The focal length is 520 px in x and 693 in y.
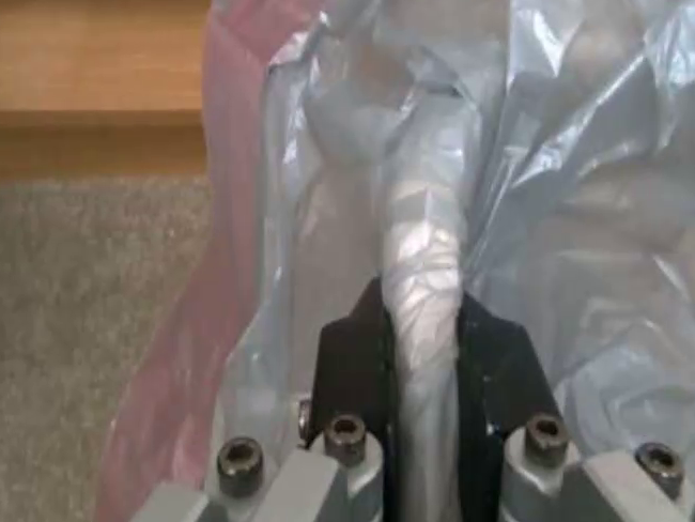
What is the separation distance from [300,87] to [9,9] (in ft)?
1.144

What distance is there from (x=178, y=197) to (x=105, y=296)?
3.19 inches

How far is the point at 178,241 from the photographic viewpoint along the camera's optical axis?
1.345 feet

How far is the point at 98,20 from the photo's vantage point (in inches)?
15.53

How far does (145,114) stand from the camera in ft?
1.218

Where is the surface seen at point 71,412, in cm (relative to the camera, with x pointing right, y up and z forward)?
(-18.4, -7.6, 35.0)

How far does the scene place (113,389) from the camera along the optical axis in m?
0.359

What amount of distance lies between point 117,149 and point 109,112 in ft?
0.121

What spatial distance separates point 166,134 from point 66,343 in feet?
0.434

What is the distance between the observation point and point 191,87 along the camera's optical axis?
0.381m

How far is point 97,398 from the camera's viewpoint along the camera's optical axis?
1.166 feet

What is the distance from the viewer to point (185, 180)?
1.416ft

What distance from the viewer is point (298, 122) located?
145 millimetres

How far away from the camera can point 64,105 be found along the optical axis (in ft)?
1.191

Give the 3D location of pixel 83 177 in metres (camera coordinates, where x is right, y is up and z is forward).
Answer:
(-0.205, 0.048, 0.418)

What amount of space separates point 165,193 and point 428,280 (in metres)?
0.354

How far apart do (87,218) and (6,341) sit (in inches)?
3.41

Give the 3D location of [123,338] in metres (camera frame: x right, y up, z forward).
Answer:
(-0.159, -0.042, 0.374)
